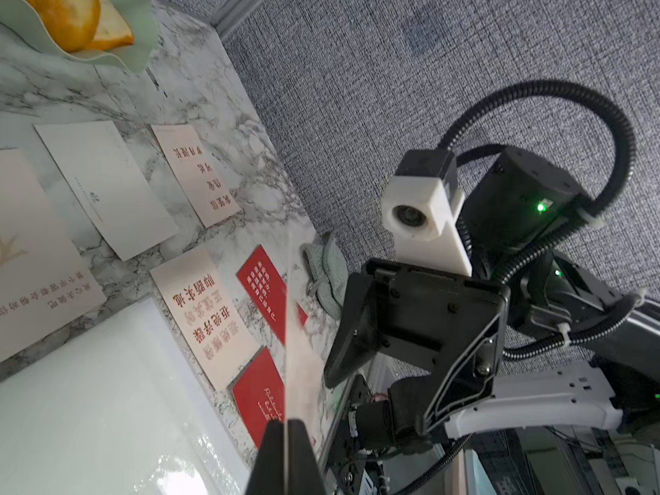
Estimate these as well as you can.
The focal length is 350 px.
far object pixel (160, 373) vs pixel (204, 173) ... Pixel (204, 173)
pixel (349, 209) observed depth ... 78.3 centimetres
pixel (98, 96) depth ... 35.2 centimetres
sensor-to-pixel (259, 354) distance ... 43.8 centimetres
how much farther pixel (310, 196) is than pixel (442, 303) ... 56.1 centimetres
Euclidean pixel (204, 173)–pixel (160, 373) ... 27.6 centimetres
